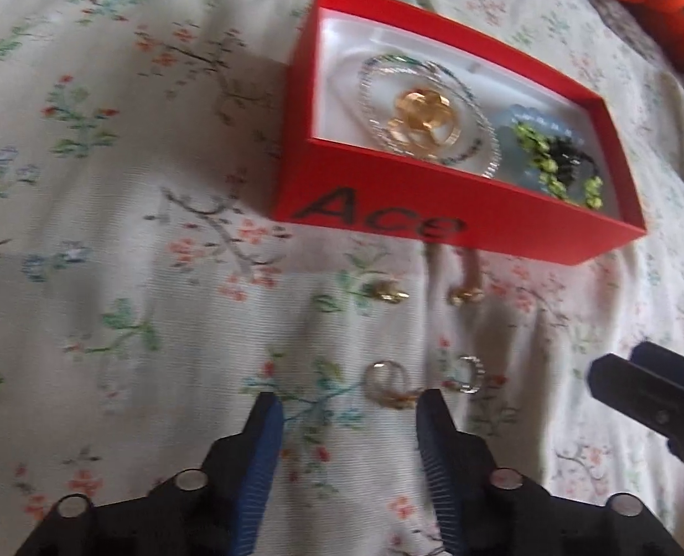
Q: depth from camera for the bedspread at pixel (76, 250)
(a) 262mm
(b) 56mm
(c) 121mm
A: c
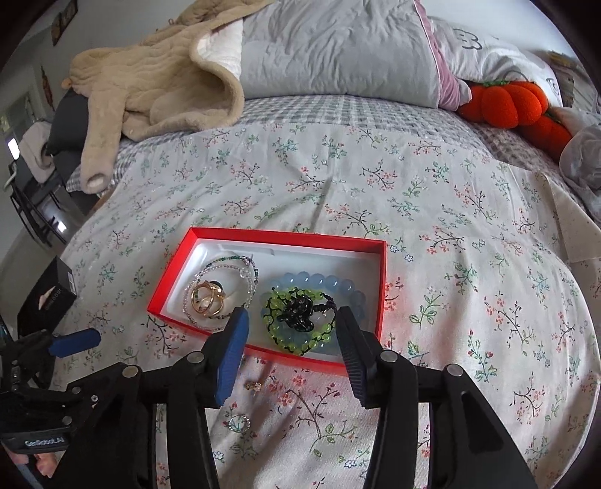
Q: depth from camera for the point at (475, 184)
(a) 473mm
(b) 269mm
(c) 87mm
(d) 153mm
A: b
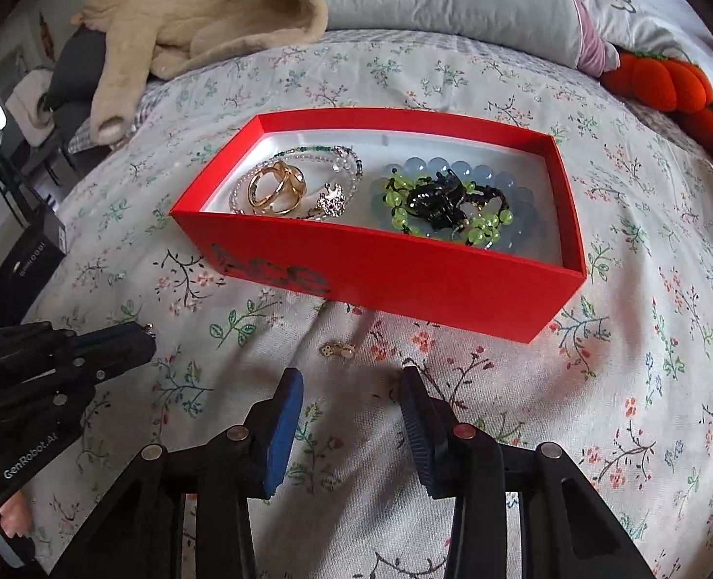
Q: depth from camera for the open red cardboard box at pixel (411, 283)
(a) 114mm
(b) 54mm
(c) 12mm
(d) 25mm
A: a
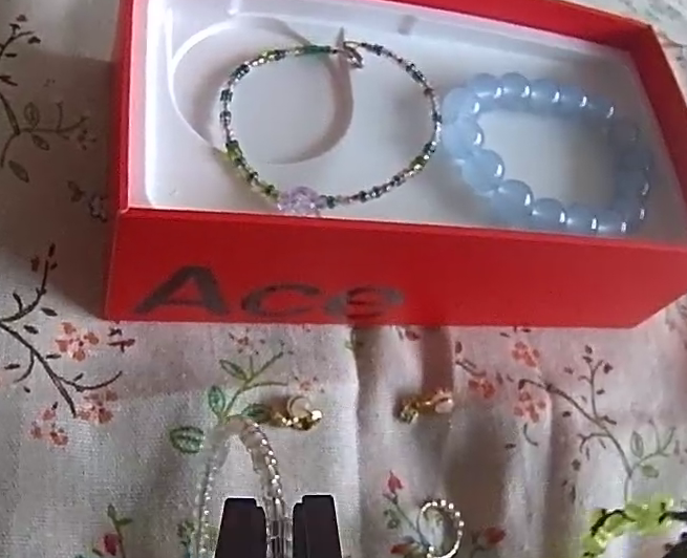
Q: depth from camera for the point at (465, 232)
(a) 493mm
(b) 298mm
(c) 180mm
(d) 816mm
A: c
